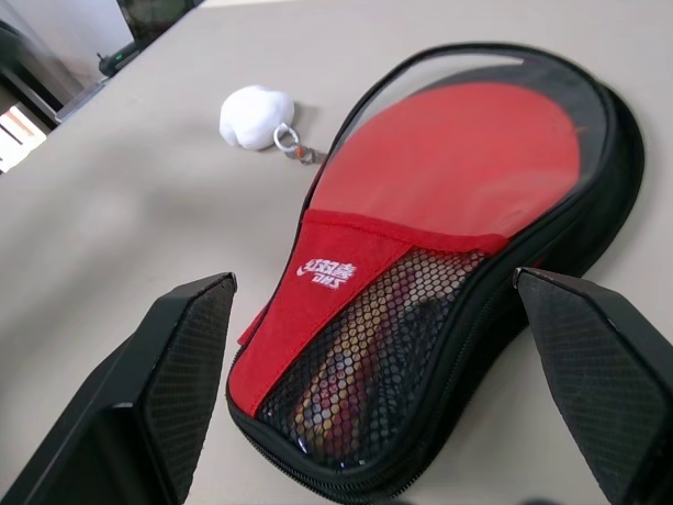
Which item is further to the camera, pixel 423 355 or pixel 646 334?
pixel 423 355

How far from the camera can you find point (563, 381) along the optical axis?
0.280ft

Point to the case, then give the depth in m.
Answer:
(423, 283), 0.171 m

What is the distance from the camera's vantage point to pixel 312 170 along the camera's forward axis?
0.29 metres

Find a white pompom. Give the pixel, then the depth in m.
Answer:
(257,118), 0.334 m

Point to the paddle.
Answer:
(479, 150)

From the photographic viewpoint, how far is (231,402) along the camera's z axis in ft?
0.59

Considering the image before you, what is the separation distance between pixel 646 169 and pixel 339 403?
17.3cm

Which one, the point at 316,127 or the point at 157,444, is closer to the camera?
the point at 157,444

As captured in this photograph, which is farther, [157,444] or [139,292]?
[139,292]

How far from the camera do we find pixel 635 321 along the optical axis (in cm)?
7.2

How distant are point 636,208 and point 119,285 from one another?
0.971 ft

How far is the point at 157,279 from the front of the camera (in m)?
0.28

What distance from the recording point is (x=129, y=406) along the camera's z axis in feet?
0.19

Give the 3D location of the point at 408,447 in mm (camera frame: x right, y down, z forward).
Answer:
(24, 65, 143)

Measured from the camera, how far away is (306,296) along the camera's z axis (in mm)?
192

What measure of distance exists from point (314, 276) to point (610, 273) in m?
0.12

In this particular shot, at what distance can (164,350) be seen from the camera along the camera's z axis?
0.07 metres

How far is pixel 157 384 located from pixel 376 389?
0.341 feet

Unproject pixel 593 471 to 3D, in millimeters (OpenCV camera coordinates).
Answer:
(45, 38, 75)
